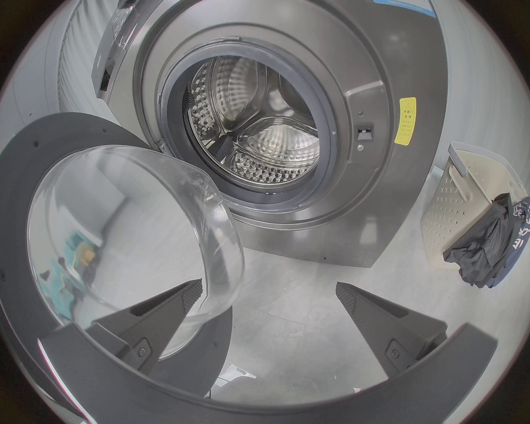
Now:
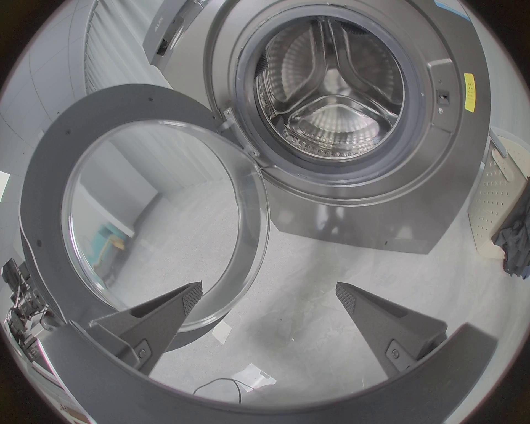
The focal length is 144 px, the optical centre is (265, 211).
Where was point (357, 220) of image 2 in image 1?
[292, 240]
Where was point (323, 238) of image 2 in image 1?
[269, 251]
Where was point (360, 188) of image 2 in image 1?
[285, 216]
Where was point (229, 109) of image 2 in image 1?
[164, 144]
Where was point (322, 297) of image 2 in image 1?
[269, 306]
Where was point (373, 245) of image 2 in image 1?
[315, 259]
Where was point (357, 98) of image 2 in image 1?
[300, 118]
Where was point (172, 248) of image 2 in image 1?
[138, 257]
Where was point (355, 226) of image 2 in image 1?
[293, 244]
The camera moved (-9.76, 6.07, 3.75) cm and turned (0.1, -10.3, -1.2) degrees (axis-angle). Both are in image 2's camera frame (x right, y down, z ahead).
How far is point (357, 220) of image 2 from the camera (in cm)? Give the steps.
In image 1: (292, 240)
Lens distortion: too large to triangulate
Depth by eye ~ 34.5 cm
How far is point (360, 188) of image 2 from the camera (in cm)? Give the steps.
In image 1: (285, 216)
Lens distortion: too large to triangulate
Depth by eye ~ 26.3 cm
